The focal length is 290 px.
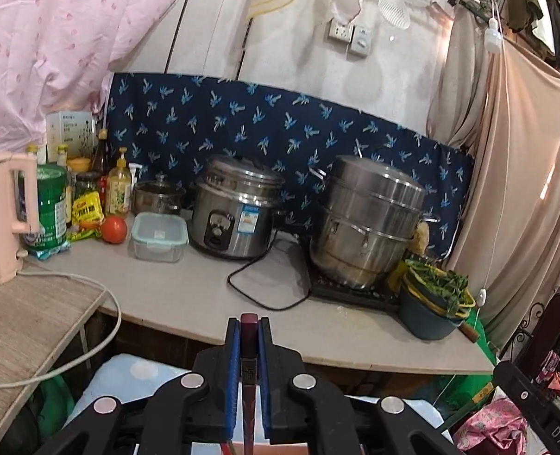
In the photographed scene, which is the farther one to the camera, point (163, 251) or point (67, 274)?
point (163, 251)

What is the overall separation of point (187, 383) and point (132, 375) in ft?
1.393

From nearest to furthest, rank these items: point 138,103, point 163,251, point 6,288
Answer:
point 6,288
point 163,251
point 138,103

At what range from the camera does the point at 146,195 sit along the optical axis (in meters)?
0.833

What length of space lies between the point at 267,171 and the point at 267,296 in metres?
0.337

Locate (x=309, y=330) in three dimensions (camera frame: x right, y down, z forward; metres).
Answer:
(0.066, 0.221, 0.585)

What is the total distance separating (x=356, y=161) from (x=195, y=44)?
0.775 m

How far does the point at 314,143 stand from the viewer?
95.0 centimetres

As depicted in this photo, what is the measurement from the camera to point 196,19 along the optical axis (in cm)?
86.7

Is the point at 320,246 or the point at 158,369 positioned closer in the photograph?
the point at 158,369

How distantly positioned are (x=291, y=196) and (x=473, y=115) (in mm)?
838

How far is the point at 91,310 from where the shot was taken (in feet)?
1.306

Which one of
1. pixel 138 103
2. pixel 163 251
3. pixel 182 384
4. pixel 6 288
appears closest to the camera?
pixel 182 384

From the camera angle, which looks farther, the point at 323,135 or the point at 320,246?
the point at 323,135

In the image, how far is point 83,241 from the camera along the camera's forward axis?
62.8 cm

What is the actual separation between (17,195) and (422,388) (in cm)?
124.0

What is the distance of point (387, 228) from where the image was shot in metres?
0.663

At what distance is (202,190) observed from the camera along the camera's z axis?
737mm

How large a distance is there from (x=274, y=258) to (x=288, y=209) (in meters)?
0.252

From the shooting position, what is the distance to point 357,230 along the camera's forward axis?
66.6cm

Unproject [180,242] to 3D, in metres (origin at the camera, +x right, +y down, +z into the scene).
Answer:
(-0.241, 0.034, 0.661)

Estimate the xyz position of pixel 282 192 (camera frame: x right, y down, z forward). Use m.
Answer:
(0.011, -0.127, 1.027)

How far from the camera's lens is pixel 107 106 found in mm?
866
